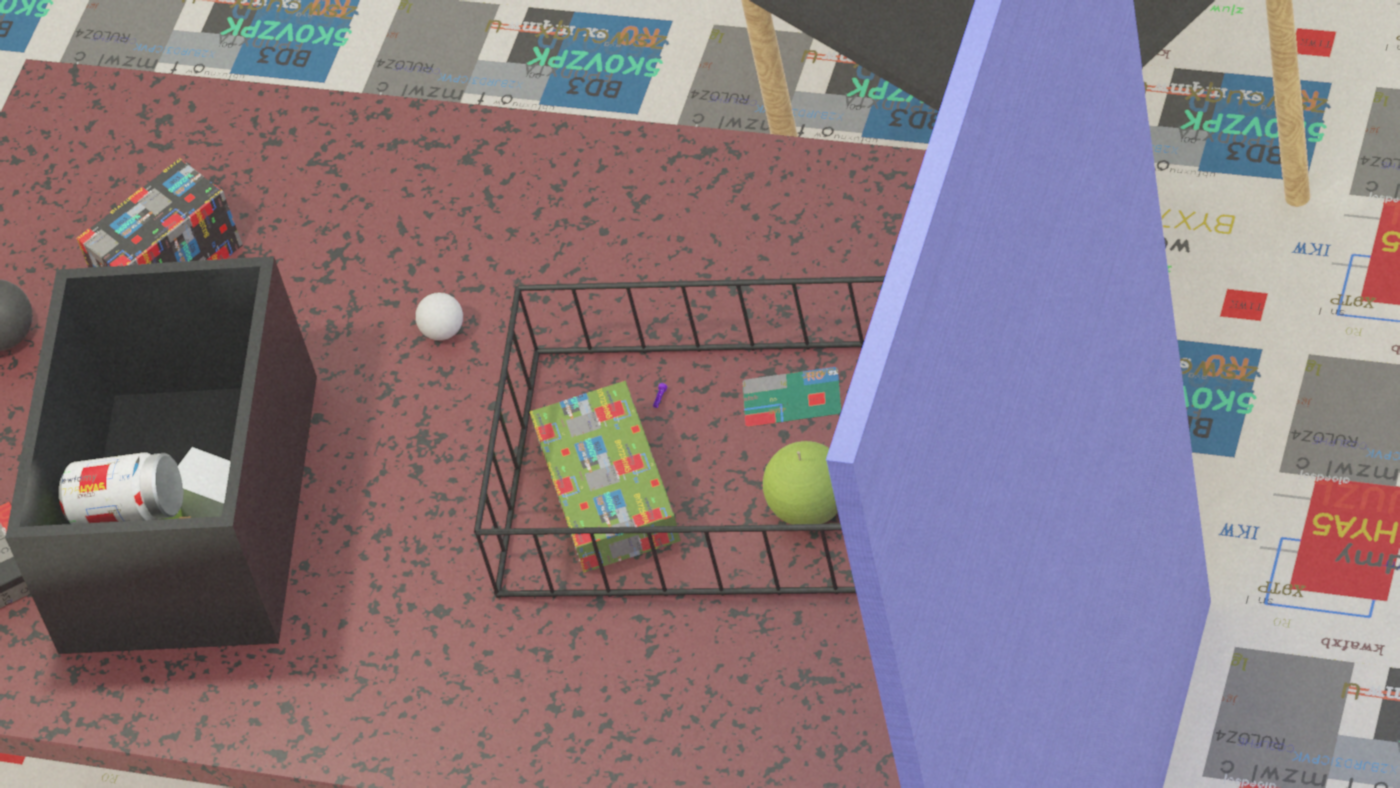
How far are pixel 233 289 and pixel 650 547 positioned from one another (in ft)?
1.529

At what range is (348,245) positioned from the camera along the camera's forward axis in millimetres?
4334

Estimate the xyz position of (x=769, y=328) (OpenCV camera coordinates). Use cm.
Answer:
(6.3, -5.9, 418.6)

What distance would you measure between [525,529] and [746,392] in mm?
287

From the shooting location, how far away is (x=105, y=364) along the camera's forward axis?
166.31 inches

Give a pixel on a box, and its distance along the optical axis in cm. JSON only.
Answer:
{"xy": [165, 223], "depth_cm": 428.0}

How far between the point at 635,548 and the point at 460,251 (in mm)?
412

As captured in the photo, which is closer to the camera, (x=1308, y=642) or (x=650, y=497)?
(x=650, y=497)

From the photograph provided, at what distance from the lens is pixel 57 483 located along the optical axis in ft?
13.358

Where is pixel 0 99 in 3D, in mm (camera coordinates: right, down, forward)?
(-828, -349, 5497)

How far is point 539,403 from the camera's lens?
13.696 ft

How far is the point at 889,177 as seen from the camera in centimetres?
427.8

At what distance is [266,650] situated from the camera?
4048 mm

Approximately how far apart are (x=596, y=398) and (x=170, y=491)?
0.387m

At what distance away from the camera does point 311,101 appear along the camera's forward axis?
446.0 cm

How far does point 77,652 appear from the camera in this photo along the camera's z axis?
4.078 meters

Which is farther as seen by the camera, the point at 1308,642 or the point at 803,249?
the point at 1308,642
